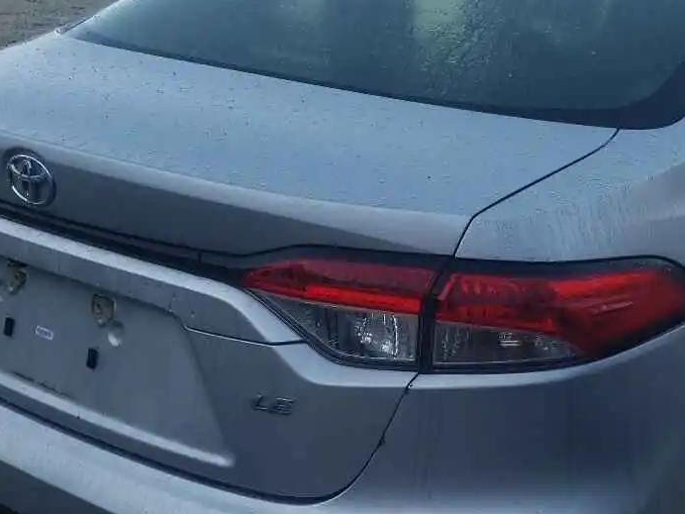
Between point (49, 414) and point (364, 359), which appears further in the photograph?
point (49, 414)

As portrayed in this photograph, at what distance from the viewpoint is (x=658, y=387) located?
1801mm

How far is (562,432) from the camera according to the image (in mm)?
1738

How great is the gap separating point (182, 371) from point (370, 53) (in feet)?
2.46

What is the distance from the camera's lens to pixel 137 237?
1.92 m

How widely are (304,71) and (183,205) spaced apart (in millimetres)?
533

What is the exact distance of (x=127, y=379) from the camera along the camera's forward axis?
197cm

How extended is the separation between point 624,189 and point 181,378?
696 millimetres

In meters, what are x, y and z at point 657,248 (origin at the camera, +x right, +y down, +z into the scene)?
(0.45, -0.01, 1.84)

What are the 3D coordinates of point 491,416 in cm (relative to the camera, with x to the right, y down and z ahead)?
(20, 21, 173)

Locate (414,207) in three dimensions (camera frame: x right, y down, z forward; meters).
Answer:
(0.10, -0.07, 1.76)

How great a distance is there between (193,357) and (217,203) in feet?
0.74

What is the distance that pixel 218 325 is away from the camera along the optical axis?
1.83 metres

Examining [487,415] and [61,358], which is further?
[61,358]

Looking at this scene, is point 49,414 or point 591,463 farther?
point 49,414

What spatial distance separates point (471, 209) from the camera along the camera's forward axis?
1.75 metres

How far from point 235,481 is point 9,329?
20.6 inches

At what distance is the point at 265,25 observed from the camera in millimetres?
2530

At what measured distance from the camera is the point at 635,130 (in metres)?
1.99

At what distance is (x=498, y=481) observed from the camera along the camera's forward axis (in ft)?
5.70

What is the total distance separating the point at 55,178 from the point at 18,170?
9 cm
